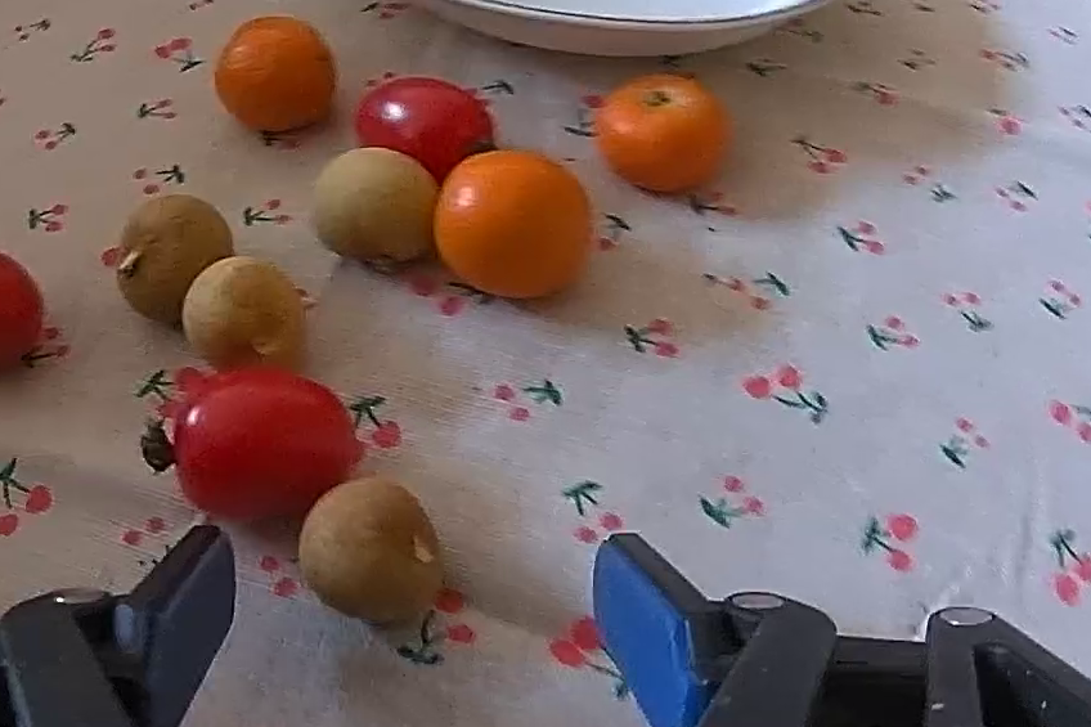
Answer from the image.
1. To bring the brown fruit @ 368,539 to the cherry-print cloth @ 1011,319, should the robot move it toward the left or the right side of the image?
right
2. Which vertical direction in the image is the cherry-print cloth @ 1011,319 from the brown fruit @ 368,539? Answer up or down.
up
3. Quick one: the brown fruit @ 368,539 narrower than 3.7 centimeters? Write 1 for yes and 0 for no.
1
